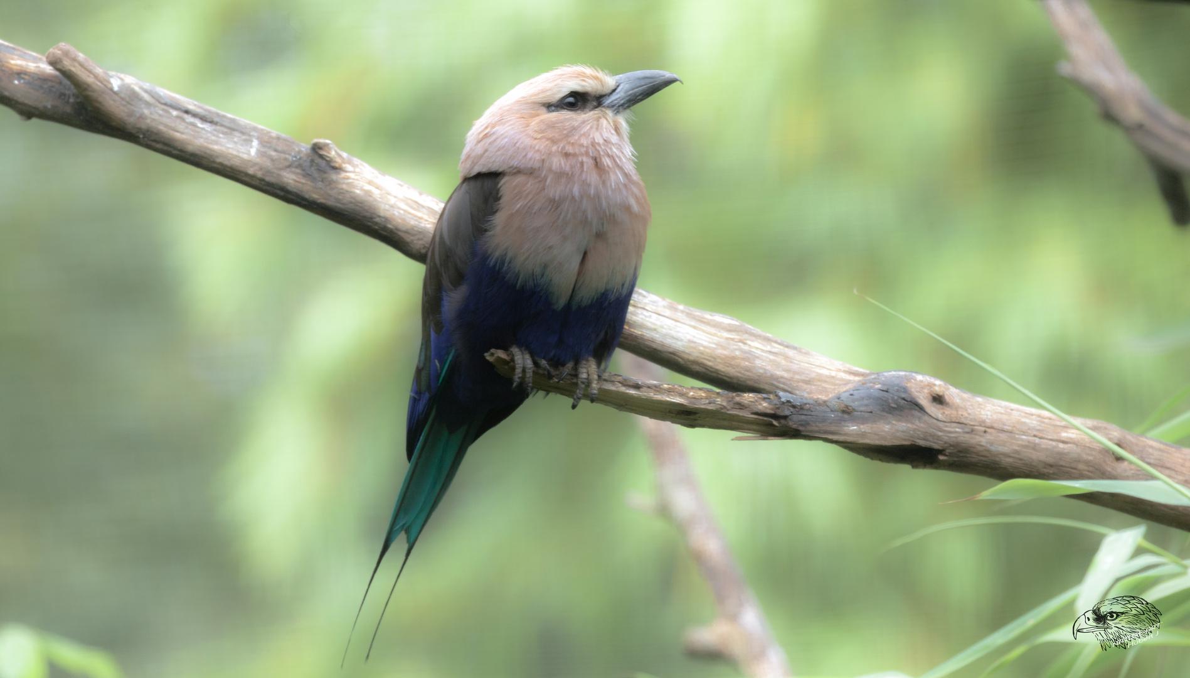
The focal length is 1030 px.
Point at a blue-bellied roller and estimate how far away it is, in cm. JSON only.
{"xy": [524, 266], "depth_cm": 47.1}
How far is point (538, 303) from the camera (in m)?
0.474
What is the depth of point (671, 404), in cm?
43.5
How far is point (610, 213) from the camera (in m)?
0.482
